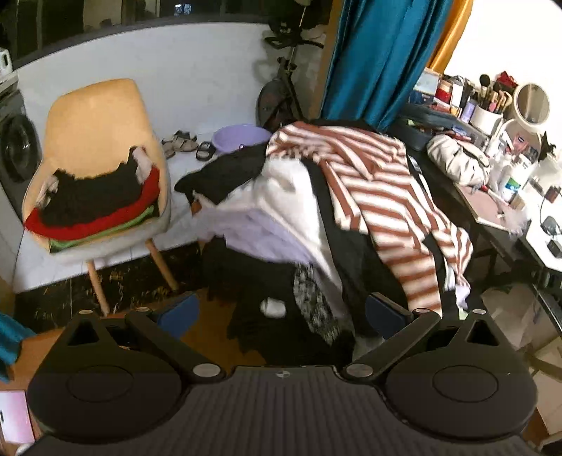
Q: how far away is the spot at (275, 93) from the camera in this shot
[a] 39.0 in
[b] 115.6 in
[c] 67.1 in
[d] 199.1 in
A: [c]
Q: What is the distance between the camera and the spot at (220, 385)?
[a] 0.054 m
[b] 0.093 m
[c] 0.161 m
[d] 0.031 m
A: [a]
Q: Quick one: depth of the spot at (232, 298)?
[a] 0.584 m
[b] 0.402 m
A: [a]
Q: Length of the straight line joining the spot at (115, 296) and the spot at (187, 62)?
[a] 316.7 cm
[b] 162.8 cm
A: [b]
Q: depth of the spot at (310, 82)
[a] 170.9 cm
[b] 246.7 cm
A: [a]
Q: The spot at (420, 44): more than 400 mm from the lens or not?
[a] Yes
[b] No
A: [a]
